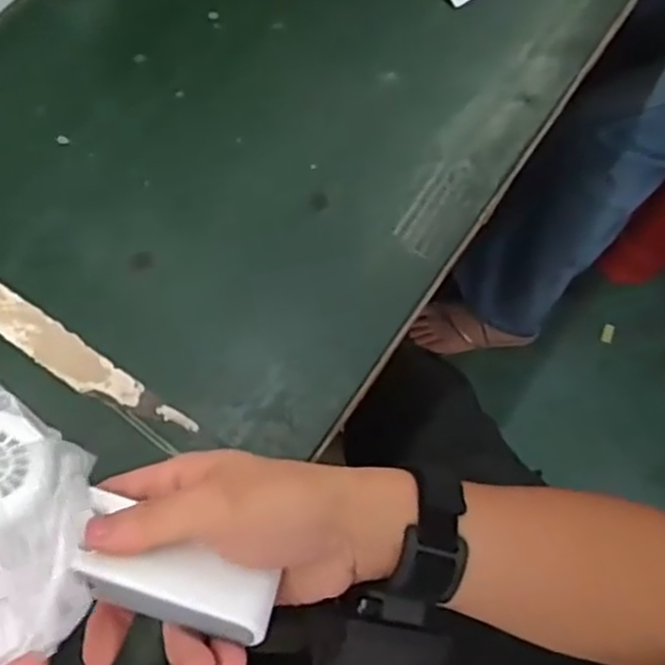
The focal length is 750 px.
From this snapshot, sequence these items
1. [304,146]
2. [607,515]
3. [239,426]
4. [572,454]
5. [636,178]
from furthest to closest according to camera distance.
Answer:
[572,454] > [636,178] > [304,146] > [239,426] > [607,515]

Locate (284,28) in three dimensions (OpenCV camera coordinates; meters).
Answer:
(-0.039, -0.244, 0.585)

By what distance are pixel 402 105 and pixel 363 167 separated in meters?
0.066

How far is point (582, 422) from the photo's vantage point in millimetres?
1271

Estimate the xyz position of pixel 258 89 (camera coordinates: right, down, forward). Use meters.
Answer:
(-0.057, -0.186, 0.561)

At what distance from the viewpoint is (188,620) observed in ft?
1.074

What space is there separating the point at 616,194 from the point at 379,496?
2.585ft

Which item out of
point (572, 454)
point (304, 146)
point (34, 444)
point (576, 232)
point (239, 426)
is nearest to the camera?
point (34, 444)

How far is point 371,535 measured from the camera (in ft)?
1.159

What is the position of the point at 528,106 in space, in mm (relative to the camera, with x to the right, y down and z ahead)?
(151, -175, 569)

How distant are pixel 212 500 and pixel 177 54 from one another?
0.389 meters

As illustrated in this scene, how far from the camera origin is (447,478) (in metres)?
0.370

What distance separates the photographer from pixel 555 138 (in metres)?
1.002

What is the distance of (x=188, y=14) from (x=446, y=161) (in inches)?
9.43

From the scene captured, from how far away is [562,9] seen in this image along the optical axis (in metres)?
0.592

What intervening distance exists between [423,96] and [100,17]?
264mm

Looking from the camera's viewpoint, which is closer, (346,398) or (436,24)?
(346,398)

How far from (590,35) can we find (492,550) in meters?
0.412

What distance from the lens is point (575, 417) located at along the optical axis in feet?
4.192

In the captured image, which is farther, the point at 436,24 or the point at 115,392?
the point at 436,24

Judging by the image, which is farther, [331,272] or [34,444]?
[331,272]

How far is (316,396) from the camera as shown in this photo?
1.592 ft

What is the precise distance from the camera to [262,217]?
1.710 feet
